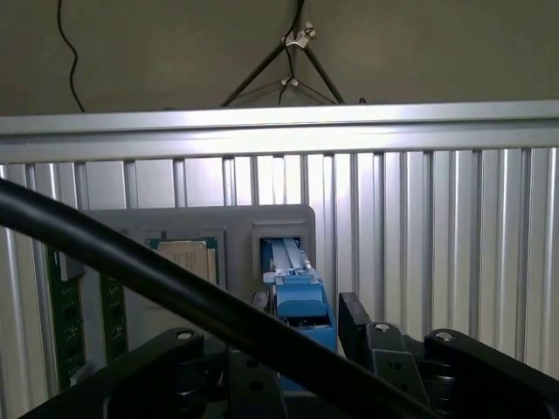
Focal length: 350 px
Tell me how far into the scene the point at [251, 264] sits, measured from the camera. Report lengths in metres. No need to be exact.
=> approximately 0.27 m
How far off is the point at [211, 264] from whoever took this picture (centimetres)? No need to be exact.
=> approximately 26 cm
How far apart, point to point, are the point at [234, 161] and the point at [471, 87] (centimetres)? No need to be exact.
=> approximately 110 cm
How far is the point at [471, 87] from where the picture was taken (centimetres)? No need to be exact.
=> approximately 109 cm
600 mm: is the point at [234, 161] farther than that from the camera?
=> no
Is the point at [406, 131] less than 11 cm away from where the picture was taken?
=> no
